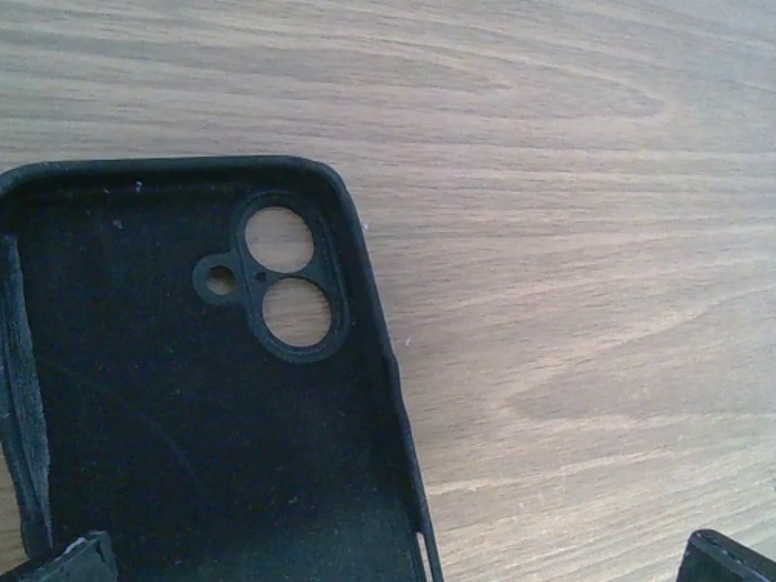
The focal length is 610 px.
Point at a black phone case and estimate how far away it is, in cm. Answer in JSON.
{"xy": [242, 462], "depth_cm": 12.7}
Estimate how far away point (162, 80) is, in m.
0.14
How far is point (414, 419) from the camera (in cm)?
14.9
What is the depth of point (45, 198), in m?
0.12
